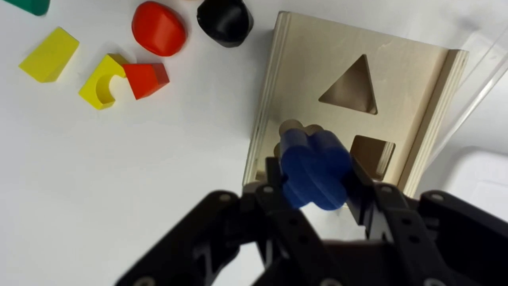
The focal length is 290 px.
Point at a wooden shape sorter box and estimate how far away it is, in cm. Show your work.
Pixel: (360, 82)
Opposite edges: (260, 96), (436, 134)
Span in pixels = sqrt((436 - 260)**2 + (134 - 96)**2) = 180 px
True span ~ 14.0 cm
Depth = focal length * true span / span in pixels = 290 * 14.0 / 180 = 22.6 cm
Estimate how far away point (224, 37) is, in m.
0.297
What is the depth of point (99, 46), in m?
0.343
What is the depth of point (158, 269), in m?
0.083
